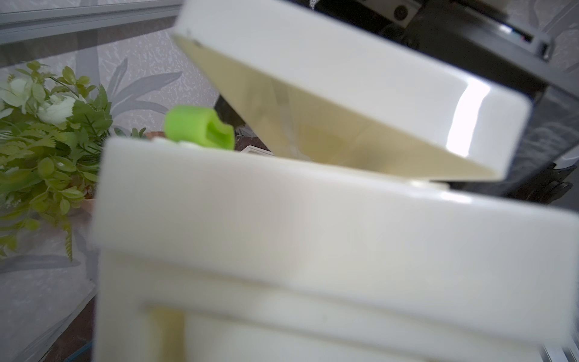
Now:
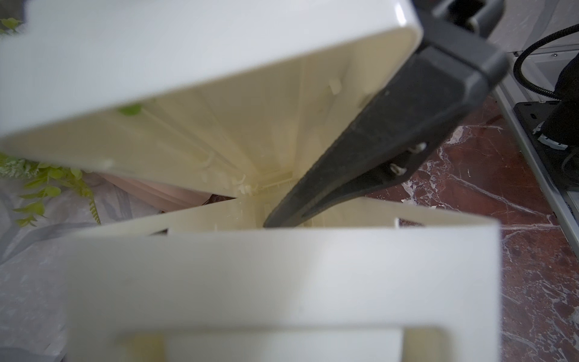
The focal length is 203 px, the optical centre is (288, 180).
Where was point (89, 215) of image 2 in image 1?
[57, 246]
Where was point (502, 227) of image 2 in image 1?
hidden
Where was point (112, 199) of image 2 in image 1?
[85, 230]
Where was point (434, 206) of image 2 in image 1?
hidden
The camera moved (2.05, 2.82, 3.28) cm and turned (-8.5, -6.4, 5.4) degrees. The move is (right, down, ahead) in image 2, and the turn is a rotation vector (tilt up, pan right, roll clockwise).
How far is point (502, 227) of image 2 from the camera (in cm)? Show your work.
Same point in image 1: hidden, so can't triangulate
Estimated depth ≈ 29.5 cm
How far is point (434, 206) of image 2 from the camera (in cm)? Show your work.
Same point in image 1: hidden, so can't triangulate
Estimated depth ≈ 34.1 cm
